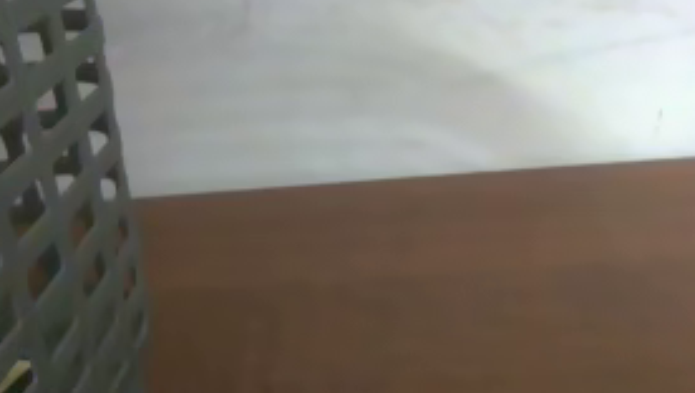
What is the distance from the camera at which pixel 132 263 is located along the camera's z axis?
38.1cm

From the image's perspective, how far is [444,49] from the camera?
596mm

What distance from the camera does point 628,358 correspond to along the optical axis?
1.276 ft

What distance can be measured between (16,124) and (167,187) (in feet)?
1.26

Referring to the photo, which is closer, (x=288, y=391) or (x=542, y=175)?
(x=288, y=391)

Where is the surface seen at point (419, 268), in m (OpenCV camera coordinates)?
(0.045, 0.044, 0.501)

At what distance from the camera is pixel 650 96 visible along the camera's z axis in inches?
23.22

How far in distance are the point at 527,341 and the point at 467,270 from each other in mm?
83

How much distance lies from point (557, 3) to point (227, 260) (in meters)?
0.29

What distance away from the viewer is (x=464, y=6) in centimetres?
58.2

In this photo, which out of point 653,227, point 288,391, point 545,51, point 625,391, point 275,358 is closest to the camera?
point 625,391

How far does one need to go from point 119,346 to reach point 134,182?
32.5 centimetres

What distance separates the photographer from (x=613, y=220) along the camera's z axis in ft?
1.72

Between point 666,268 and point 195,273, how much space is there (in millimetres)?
292

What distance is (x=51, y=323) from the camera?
11.64 inches

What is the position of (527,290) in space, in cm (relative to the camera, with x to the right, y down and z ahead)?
(10.4, 5.4, 45.9)

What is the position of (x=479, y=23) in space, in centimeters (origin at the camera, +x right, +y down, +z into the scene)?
(9.5, -12.1, 58.6)

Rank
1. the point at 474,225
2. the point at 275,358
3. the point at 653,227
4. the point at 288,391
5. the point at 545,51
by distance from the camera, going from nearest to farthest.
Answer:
1. the point at 288,391
2. the point at 275,358
3. the point at 653,227
4. the point at 474,225
5. the point at 545,51

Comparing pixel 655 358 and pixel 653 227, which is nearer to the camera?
pixel 655 358

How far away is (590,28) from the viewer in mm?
577

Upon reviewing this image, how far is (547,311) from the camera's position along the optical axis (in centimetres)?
44.0

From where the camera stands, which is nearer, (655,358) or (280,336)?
(655,358)
